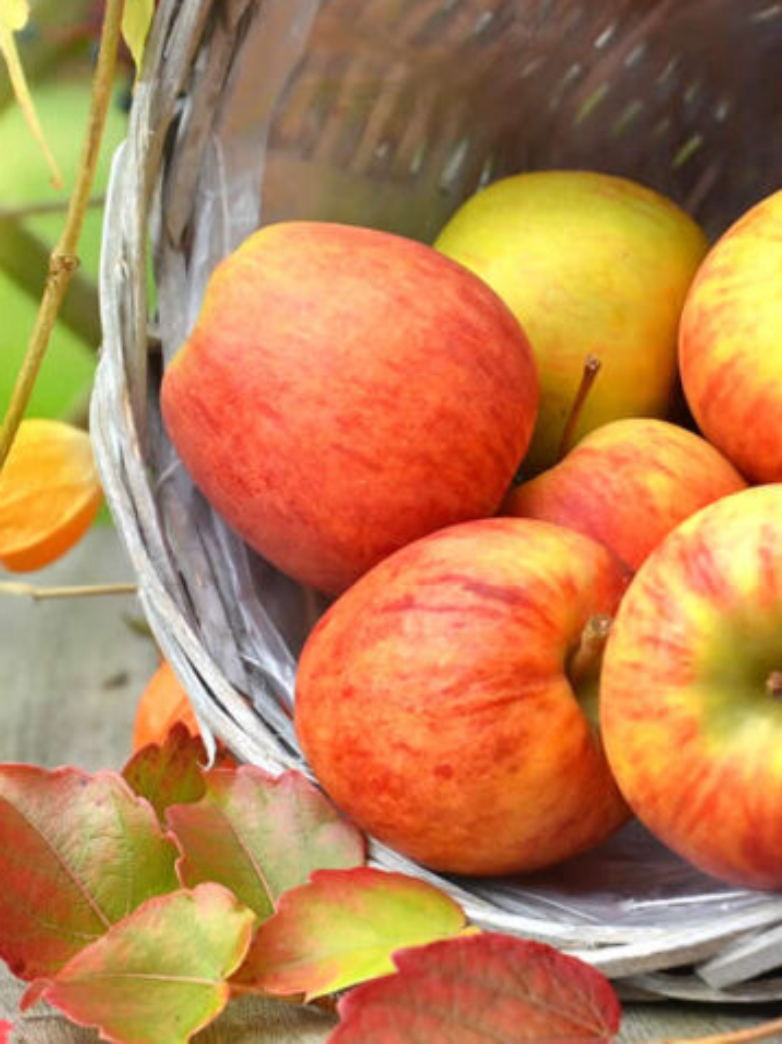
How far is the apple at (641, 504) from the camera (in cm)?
56.4
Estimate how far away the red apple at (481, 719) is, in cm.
50.4
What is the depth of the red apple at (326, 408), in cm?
56.0
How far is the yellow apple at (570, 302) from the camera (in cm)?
63.8
